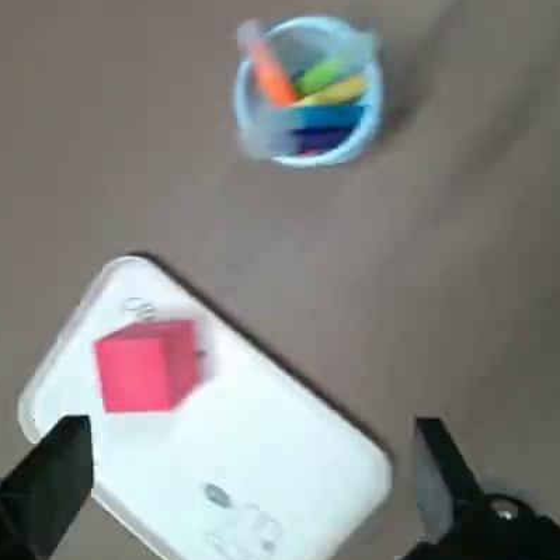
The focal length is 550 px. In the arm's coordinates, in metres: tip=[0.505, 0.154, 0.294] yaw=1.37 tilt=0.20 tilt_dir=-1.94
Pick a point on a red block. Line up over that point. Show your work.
Red block: at (143, 369)
Spot straight below the gripper: (351, 279)
Offset right in the image ≈ -0.153 m
Offset up in the image ≈ -0.066 m
Image right, in the arm's axes = (cos(yaw), sin(yaw)) = (cos(1.37), sin(1.37)) = (0.199, 0.980)
Image up, in the arm's axes = (-sin(yaw), cos(yaw)) = (-0.980, 0.199)
Move = offset right × image right + offset up × image up = -0.153 × (0.199, 0.980) + (-0.066) × (-0.980, 0.199) = (0.034, -0.163) m
New position = tip + move = (0.505, 0.154) + (0.034, -0.163) = (0.539, -0.009) m
Length of the move = √(0.034² + (-0.163)²) = 0.167 m
Already lined up (within 0.02 m)? 0.167 ≥ 0.02, so no
